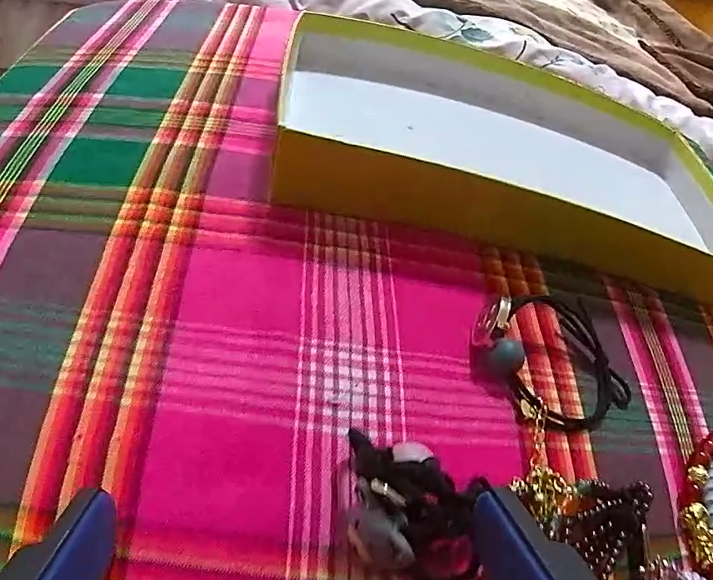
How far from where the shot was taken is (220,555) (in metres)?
0.108

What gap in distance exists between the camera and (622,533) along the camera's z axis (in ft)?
0.419

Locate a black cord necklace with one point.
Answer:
[553,362]

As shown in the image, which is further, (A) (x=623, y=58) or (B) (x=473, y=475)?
(A) (x=623, y=58)

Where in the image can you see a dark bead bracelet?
(603, 512)

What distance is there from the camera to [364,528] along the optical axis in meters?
0.106

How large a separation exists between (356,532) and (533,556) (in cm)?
4.3

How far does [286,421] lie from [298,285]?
0.051 meters

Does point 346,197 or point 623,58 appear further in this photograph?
point 623,58

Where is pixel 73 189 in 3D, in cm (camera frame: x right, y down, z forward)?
(-10.9, -4.3, 17.7)

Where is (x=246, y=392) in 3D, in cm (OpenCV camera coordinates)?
(-3.1, 2.9, 14.0)

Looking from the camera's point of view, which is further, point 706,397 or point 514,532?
point 706,397

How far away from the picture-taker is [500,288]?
7.76 inches

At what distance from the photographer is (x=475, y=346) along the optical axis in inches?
6.79

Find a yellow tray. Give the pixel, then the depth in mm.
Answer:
(504,210), 195 mm

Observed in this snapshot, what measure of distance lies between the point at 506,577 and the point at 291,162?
0.485 ft

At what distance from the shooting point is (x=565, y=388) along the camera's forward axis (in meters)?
0.172

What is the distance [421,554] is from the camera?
0.115 meters

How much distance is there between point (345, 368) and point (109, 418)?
0.071 meters

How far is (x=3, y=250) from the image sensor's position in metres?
0.150
